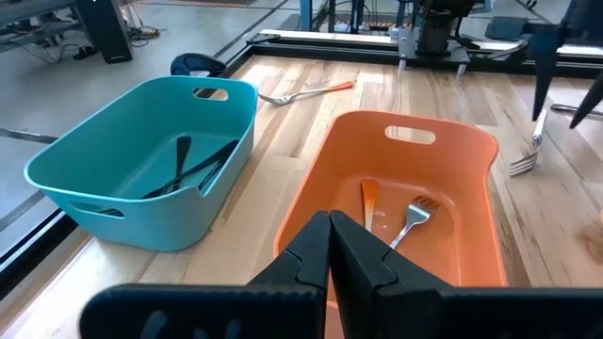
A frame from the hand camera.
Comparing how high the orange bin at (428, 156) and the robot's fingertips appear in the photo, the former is higher.
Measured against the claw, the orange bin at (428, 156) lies right.
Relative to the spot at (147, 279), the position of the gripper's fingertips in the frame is higher.
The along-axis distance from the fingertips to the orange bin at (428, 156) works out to 7.7 inches.
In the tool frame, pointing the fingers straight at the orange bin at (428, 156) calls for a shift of 4.5 inches right and 1.3 inches down.
